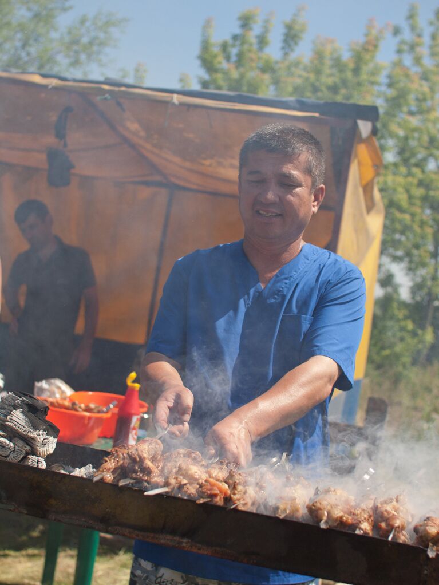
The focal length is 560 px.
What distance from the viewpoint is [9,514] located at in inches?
222

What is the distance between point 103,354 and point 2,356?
0.95 metres

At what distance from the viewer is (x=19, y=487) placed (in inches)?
71.0

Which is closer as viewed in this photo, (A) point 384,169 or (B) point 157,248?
(B) point 157,248

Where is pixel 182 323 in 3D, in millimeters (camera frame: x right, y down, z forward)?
(-168, 139, 2518)

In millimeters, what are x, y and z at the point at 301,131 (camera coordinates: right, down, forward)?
(373, -732, 2535)

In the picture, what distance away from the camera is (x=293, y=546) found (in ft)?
5.37

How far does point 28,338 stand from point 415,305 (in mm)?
18371

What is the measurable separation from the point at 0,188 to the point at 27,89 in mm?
1012

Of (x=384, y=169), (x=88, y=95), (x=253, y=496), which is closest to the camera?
(x=253, y=496)

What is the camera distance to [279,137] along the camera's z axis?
2445 millimetres

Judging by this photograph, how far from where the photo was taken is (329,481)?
7.22 feet

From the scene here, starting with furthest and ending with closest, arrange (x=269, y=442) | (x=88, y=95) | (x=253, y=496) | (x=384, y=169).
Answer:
(x=384, y=169)
(x=88, y=95)
(x=269, y=442)
(x=253, y=496)

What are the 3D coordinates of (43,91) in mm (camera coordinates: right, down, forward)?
(-1624, -1848, 5121)

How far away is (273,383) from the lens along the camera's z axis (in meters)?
2.34

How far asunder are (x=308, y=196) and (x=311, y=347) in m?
0.71

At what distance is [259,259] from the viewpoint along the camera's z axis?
8.47 ft

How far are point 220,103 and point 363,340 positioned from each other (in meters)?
3.31

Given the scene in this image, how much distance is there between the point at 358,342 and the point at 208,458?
797mm

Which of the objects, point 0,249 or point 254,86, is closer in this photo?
point 0,249

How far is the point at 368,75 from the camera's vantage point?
21375 millimetres

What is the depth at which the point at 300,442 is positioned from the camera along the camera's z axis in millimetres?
2279

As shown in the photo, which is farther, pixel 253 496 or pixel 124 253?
pixel 124 253
